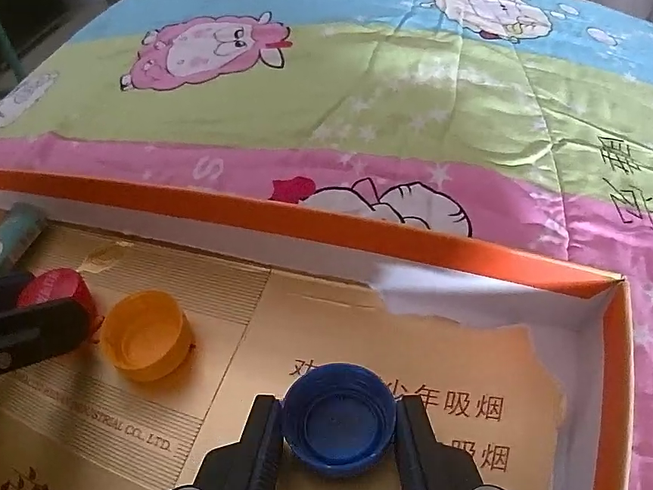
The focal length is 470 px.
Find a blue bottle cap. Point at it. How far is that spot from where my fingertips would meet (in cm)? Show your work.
Where the fingertips would meet: pixel (345, 417), depth ≈ 12.9 cm
Blue bottle cap: pixel (340, 427), depth ≈ 12.1 cm
Forward = object depth - fingertip depth = 12.1 - 12.9 = -0.8 cm
Right of the fingertips ≈ -0.2 cm
Down from the fingertips ≈ 0.0 cm
Distance = √(forward² + right² + down²) = √((-0.8)² + (-0.2)² + 0.0²) = 0.8 cm
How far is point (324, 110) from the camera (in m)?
0.216
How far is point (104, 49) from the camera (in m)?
0.296
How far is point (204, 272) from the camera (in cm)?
16.5
